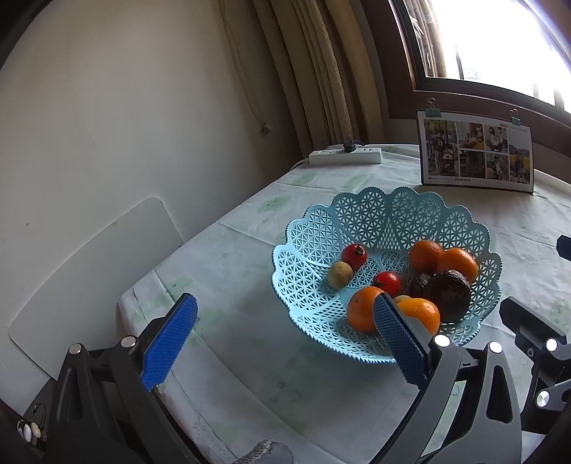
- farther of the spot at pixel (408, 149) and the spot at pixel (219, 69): spot at pixel (219, 69)
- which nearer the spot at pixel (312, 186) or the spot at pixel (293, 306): spot at pixel (293, 306)
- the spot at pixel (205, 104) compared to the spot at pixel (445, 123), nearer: spot at pixel (445, 123)
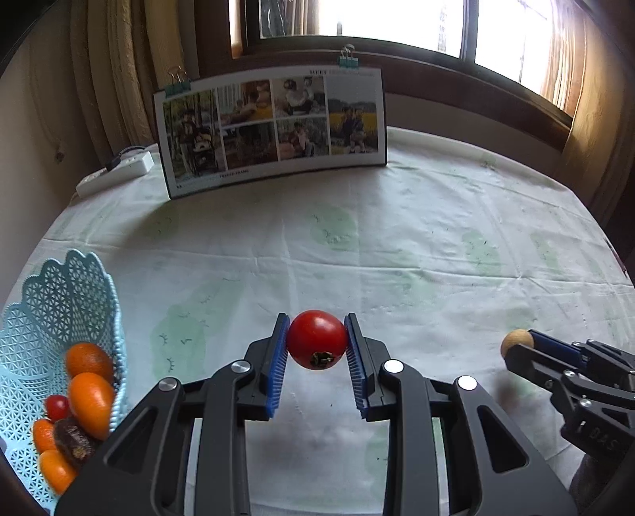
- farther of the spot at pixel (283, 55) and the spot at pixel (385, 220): spot at pixel (283, 55)
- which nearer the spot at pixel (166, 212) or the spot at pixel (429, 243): spot at pixel (429, 243)
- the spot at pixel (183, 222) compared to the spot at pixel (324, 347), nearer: spot at pixel (324, 347)
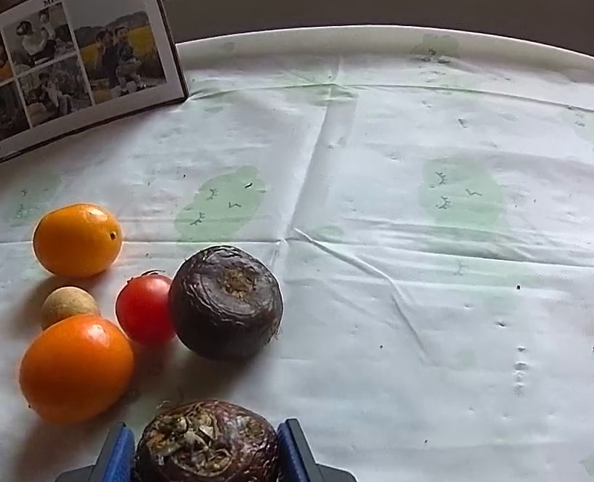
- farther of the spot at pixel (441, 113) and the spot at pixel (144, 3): spot at pixel (144, 3)
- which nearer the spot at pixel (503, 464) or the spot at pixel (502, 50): spot at pixel (503, 464)
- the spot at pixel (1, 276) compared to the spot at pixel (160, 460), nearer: spot at pixel (160, 460)
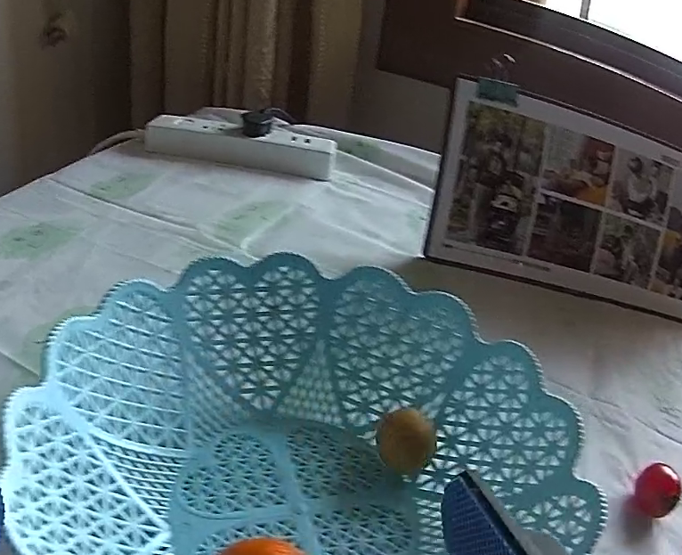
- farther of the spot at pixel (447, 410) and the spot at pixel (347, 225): spot at pixel (347, 225)
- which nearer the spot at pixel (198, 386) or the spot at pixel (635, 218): spot at pixel (198, 386)
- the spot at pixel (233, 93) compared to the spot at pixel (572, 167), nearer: spot at pixel (572, 167)
